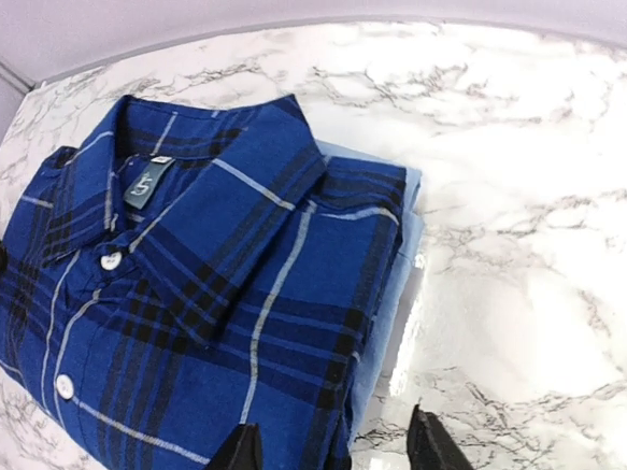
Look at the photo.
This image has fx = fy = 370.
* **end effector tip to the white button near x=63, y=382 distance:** 0.150 m
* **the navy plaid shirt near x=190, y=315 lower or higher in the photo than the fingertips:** higher
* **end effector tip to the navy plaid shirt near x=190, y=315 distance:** 0.083 m
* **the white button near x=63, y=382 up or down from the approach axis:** down
